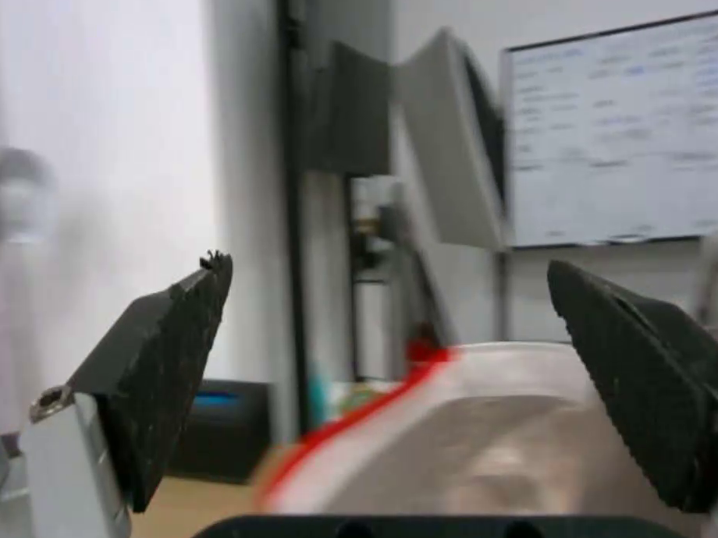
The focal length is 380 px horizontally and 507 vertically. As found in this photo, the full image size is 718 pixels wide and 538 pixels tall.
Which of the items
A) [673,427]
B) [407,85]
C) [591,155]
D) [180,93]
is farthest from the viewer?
[591,155]

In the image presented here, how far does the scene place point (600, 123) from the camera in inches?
93.33

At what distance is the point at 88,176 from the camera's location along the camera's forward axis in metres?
0.813

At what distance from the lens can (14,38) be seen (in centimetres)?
80.4

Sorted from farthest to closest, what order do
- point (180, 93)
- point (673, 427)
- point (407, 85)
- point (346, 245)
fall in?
point (407, 85) > point (346, 245) > point (180, 93) > point (673, 427)

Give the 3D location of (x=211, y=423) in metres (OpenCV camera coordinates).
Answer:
(-0.254, 0.202, 0.658)

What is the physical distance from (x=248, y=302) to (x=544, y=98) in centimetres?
230.5

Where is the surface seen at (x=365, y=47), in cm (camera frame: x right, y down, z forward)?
(2.3, -51.5, 117.2)

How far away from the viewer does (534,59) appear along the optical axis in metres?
2.409

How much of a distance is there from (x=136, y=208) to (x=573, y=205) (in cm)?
250.7

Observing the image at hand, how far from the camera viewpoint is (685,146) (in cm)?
229.3

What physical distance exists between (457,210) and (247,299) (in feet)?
3.889

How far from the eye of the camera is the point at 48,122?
2.680 ft

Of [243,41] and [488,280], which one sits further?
[488,280]

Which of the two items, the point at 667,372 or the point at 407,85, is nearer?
the point at 667,372

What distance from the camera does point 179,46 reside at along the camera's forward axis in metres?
0.718

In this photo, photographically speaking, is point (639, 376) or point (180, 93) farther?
point (180, 93)

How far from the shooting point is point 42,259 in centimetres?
88.2

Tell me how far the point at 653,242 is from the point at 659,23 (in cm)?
99.3

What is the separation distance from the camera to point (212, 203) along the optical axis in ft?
2.457

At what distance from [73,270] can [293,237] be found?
50.8cm

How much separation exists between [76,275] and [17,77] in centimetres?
33.9

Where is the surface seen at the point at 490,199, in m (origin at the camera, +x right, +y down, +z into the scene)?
(0.535, -0.209, 1.532)
